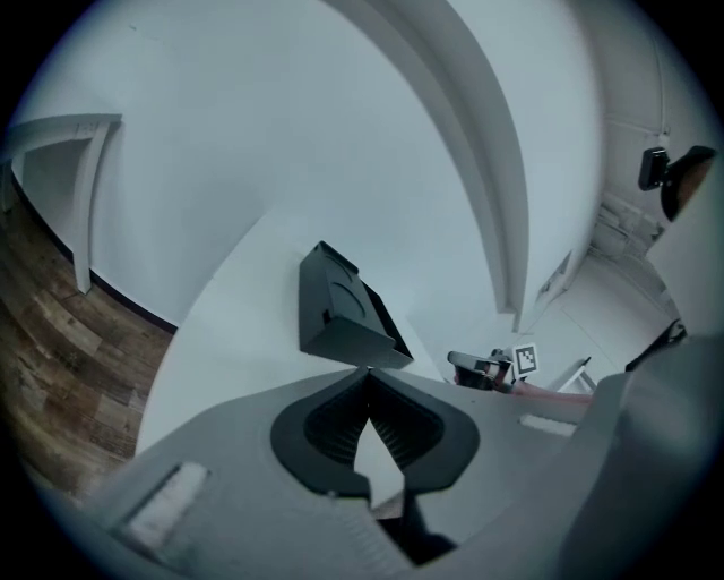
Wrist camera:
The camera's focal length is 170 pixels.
The box near (339, 312) has a depth from the camera of 21.1 centimetres.
The z-distance from the camera to point (339, 235) is 51.7 centimetres.
Point (380, 361) appears at a camera distance of 29.4 centimetres.
The front-to-back separation from point (412, 207) back to point (408, 342) is 8.6 centimetres.
Of point (387, 273) and point (300, 177), the more distant from the viewpoint is point (387, 273).
Measured point to point, point (339, 235) and the box near (339, 312) are 36.5 centimetres apart.
From the viewpoint of this photo, point (462, 154) is 42.7 centimetres away.
